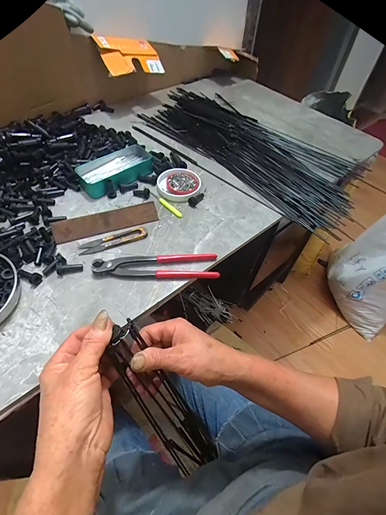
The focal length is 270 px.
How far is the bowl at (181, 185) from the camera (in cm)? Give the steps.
Edges: (156, 185), (201, 185)
Physical size: about 9.5 cm
Size in the image = 201 - 156 = 45 px
Distance from the camera = focal length * physical size / size in the image = 270 * 9.5 / 45 = 57.0 cm
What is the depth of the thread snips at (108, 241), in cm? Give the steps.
Edges: (79, 251), (147, 230)
Physical size: about 12.1 cm
Size in the image = sqrt((147 - 79)^2 + (251 - 230)^2) = 71 px
Distance from the camera = focal length * physical size / size in the image = 270 * 12.1 / 71 = 46.0 cm
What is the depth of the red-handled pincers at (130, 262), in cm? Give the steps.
Edges: (92, 272), (218, 272)
Physical size: about 20.1 cm
Size in the image = 218 - 92 = 126 px
Distance from the camera = focal length * physical size / size in the image = 270 * 20.1 / 126 = 43.1 cm
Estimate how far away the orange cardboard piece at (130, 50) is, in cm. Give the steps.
Edges: (91, 35), (164, 72)
Physical size: about 21.1 cm
Size in the image = sqrt((164 - 91)^2 + (72 - 35)^2) = 82 px
Distance from the camera = focal length * physical size / size in the image = 270 * 21.1 / 82 = 69.5 cm
